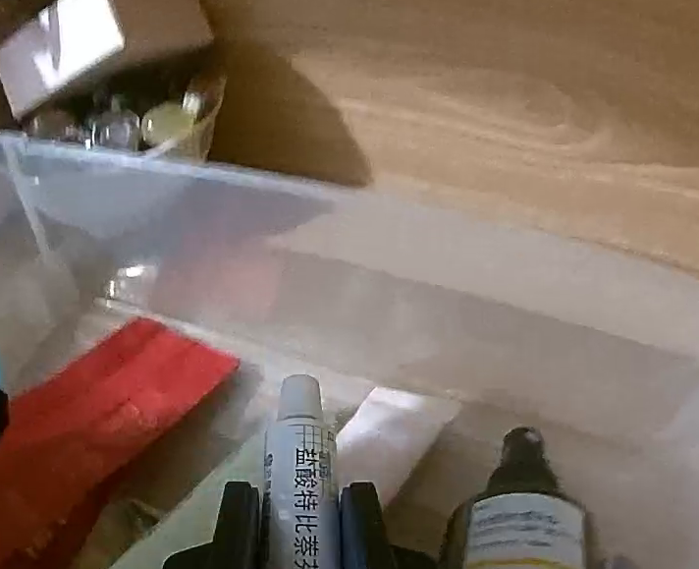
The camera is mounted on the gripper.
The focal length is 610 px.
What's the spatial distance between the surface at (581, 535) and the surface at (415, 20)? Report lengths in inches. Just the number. 8.0
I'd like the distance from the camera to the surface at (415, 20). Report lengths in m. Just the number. 0.238
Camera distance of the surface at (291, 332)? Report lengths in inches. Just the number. 8.2
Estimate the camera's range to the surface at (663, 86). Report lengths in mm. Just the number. 216
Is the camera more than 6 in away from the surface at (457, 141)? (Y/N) Y.
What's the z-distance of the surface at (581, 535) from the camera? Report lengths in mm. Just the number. 124
